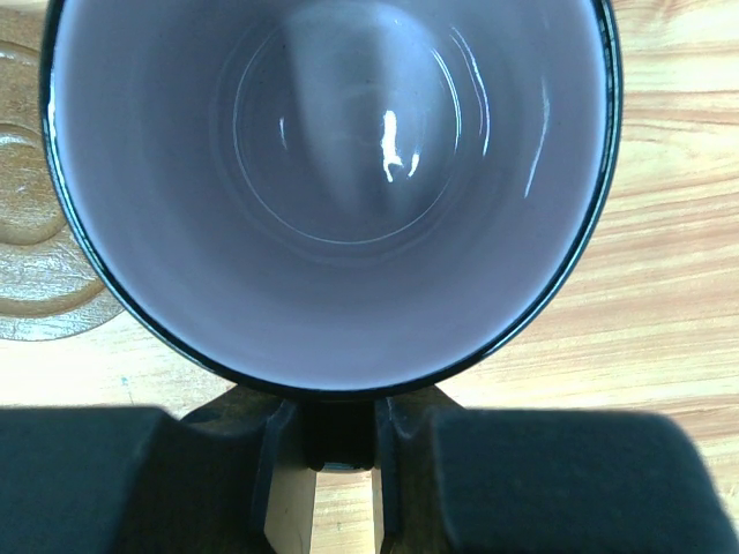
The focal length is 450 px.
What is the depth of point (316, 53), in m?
0.133
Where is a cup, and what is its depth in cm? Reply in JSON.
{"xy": [335, 195], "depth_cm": 14.1}
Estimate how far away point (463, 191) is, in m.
0.118
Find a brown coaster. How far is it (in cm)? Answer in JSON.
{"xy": [54, 297], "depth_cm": 15.8}
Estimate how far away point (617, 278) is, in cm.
17.8
